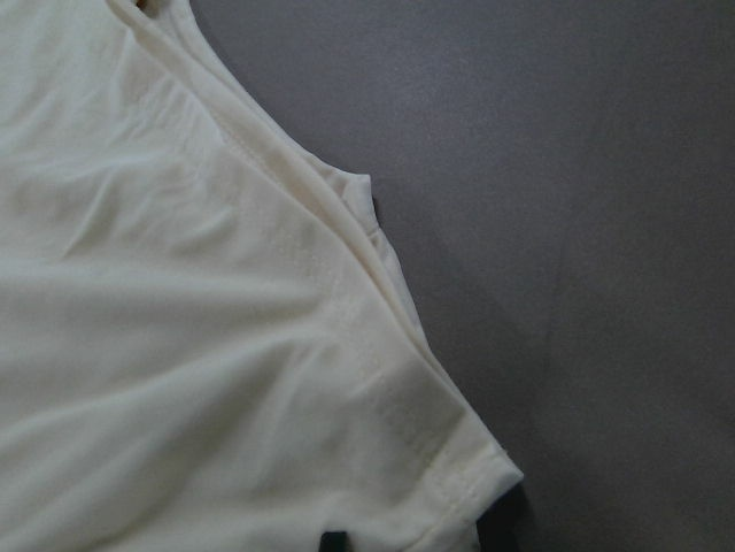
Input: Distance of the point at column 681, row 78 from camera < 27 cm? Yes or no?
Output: Yes
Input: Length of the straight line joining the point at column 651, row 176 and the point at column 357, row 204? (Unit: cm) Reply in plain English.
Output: The straight-line distance between the point at column 651, row 176 and the point at column 357, row 204 is 10 cm.
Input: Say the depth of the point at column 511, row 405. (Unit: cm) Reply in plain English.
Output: Measured from the camera, the point at column 511, row 405 is 16 cm away.
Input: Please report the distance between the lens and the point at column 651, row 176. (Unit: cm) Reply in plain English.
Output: In camera coordinates, the point at column 651, row 176 has a depth of 17 cm.
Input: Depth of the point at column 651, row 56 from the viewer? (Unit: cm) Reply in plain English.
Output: In camera coordinates, the point at column 651, row 56 has a depth of 19 cm.
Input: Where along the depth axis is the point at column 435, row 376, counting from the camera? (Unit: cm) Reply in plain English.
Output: Relative to the camera, the point at column 435, row 376 sits at a depth of 16 cm.
